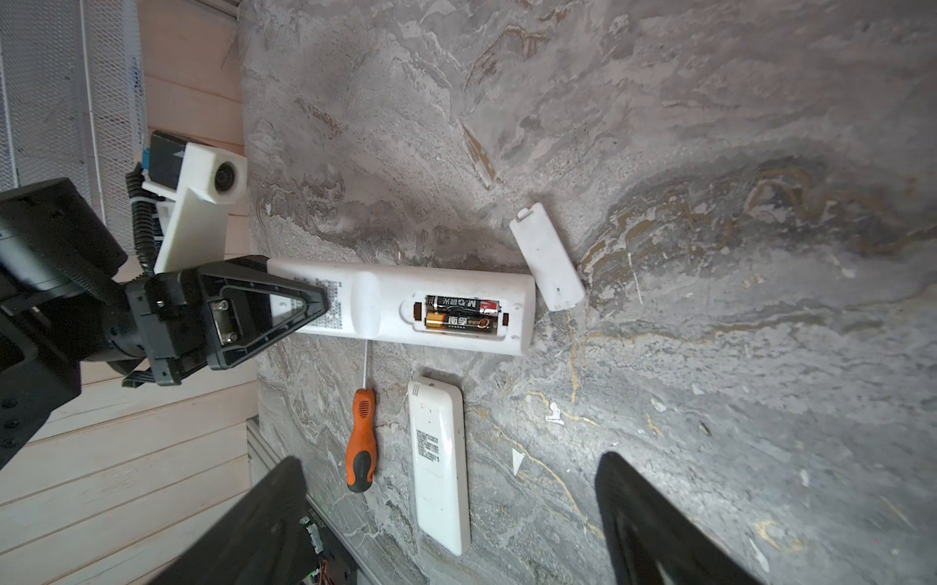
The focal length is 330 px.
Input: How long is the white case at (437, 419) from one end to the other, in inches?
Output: 5
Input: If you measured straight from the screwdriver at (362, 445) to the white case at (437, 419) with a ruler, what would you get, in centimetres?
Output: 12
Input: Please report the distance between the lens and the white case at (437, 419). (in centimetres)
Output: 26
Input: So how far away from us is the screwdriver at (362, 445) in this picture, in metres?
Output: 0.34
